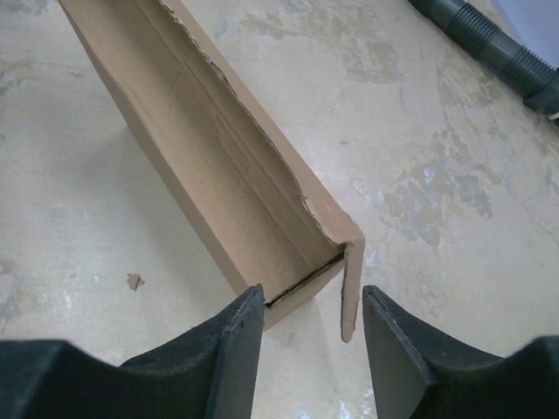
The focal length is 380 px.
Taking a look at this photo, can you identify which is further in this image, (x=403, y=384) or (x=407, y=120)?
(x=407, y=120)

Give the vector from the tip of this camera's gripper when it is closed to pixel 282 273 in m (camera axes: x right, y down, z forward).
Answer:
(-0.012, 0.004, 0.043)

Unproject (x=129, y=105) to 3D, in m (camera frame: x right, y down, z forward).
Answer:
(-0.087, -0.061, 0.233)

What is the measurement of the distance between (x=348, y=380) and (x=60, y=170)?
0.344m

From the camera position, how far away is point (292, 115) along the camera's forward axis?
449 millimetres

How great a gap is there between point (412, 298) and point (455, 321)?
0.051 m

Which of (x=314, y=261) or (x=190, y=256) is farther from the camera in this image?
(x=190, y=256)

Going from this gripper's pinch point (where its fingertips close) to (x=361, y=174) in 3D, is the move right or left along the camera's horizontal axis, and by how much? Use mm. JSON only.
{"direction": "right", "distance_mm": 80}

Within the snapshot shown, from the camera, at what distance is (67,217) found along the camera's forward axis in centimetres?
37.7

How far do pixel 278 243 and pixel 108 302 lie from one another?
0.225m

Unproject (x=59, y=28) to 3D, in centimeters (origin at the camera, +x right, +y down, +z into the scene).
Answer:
(-25.0, -20.8, 46.2)

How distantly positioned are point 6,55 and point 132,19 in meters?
0.292

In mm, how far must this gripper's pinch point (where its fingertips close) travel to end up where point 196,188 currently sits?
91

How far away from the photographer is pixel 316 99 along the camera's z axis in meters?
0.463

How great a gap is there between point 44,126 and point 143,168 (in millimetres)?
110

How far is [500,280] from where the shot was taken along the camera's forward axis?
0.395m

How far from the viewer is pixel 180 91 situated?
22.2cm

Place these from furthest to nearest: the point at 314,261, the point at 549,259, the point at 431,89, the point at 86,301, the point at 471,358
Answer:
1. the point at 431,89
2. the point at 549,259
3. the point at 86,301
4. the point at 314,261
5. the point at 471,358

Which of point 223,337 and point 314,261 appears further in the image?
point 314,261

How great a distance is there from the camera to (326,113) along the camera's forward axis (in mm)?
457

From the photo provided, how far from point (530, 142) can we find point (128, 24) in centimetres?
49.1

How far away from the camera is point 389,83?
48.7 centimetres

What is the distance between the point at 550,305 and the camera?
1.277ft

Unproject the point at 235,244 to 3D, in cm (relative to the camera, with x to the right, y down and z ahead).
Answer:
(-2.2, 1.8, 19.5)

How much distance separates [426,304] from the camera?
0.377 m

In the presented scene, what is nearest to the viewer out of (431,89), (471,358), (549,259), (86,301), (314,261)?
(471,358)

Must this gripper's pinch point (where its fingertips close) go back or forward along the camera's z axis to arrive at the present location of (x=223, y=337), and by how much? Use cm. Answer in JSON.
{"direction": "back", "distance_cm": 5.8}
